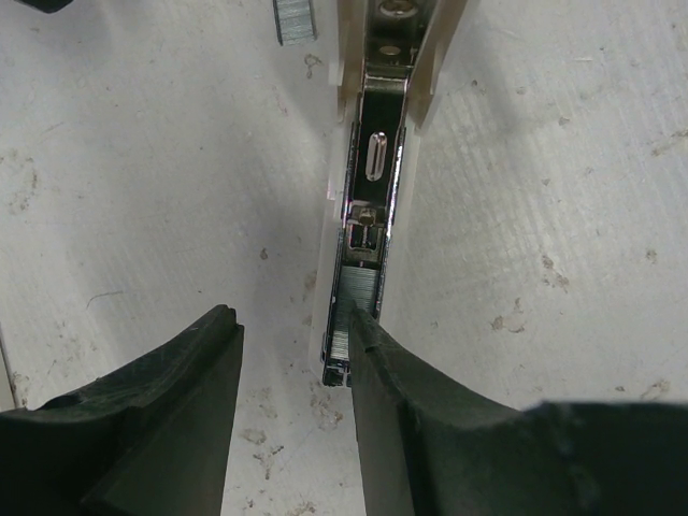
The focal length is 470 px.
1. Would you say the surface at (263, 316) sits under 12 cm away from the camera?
No.
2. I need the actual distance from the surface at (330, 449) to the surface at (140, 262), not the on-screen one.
About 11 cm.
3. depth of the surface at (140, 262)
Somewhere near 18 cm.
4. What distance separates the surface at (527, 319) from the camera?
It's 18 cm away.
